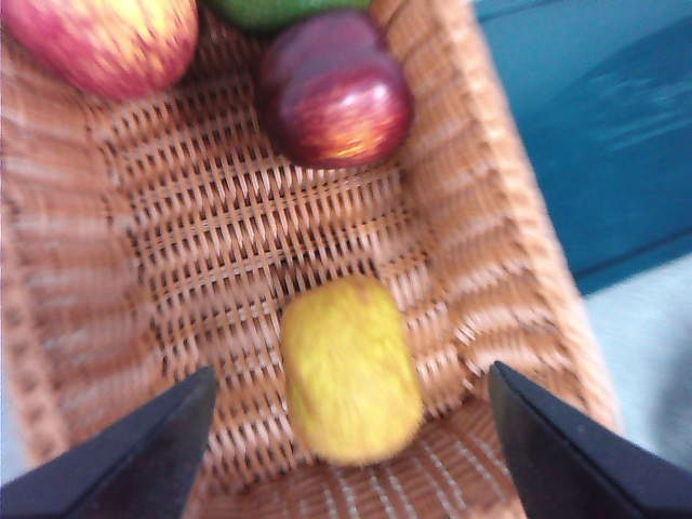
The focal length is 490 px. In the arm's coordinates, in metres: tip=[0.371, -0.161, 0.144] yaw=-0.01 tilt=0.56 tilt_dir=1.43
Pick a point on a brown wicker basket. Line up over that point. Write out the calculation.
Brown wicker basket: pixel (162, 237)
Going straight down, the gripper lands at: (344, 371)
Offset right in the picture ≈ -0.080 m
Offset up in the picture ≈ 0.059 m
Picture right, in the arm's axes = (cos(yaw), sin(yaw)) = (cos(-0.01), sin(-0.01)) = (1.000, -0.010)
Picture up, in the arm's axes = (-sin(yaw), cos(yaw)) = (0.010, 1.000)
Move = offset right × picture right + offset up × picture up = -0.080 × (1.000, -0.010) + 0.059 × (0.010, 1.000) = (-0.079, 0.060) m
Goal = tip + move = (0.371, -0.161) + (-0.079, 0.060) = (0.292, -0.101) m
Length of the move = √((-0.079)² + 0.060²) = 0.099 m
Lined up already (within 0.02 m)? 0.099 ≥ 0.02, so no
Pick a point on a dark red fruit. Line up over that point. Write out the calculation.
Dark red fruit: pixel (335, 103)
Going straight down, the gripper lands at: (344, 371)
Offset right in the picture ≈ -0.004 m
Offset up in the picture ≈ 0.099 m
Picture right, in the arm's axes = (cos(yaw), sin(yaw)) = (cos(-0.01), sin(-0.01)) = (1.000, -0.010)
Picture up, in the arm's axes = (-sin(yaw), cos(yaw)) = (0.010, 1.000)
Move = offset right × picture right + offset up × picture up = -0.004 × (1.000, -0.010) + 0.099 × (0.010, 1.000) = (-0.003, 0.099) m
Goal = tip + move = (0.371, -0.161) + (-0.003, 0.099) = (0.368, -0.062) m
Length of the move = √((-0.003)² + 0.099²) = 0.099 m
Lined up already (within 0.02 m)? 0.099 ≥ 0.02, so no
